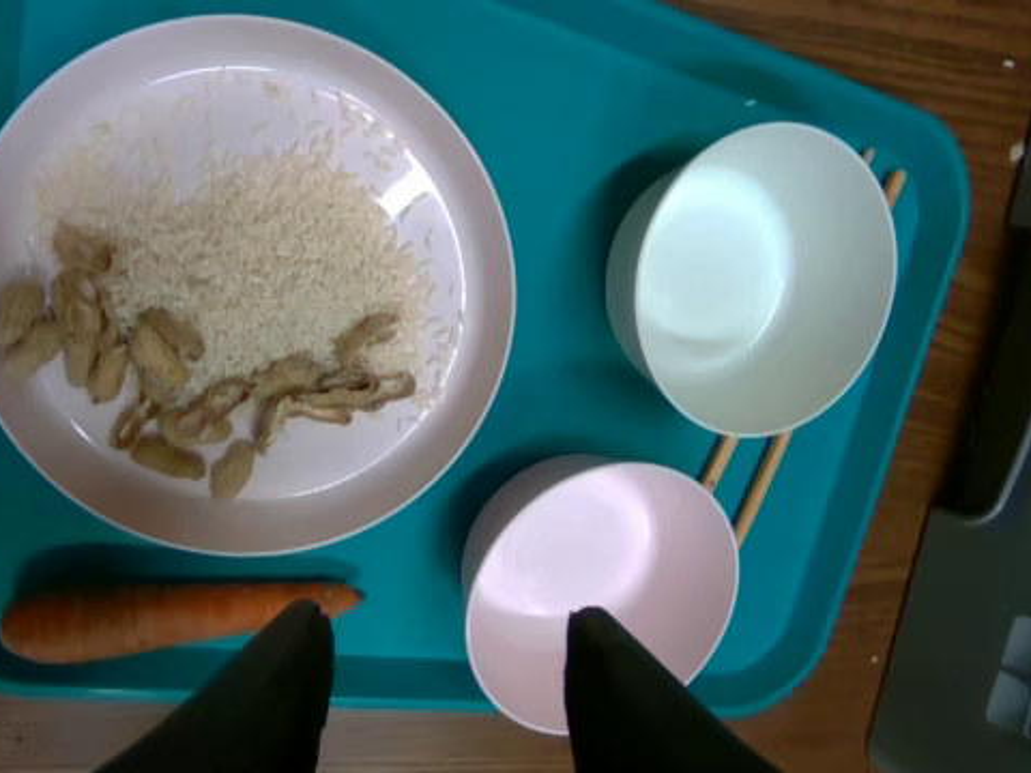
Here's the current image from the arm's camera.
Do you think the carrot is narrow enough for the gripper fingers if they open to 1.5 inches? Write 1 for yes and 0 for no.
1
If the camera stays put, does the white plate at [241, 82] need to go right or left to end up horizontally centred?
right
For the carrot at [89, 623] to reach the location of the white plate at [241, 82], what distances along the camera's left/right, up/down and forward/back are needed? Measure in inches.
right 2.3 inches, up 7.4 inches, back 0.5 inches
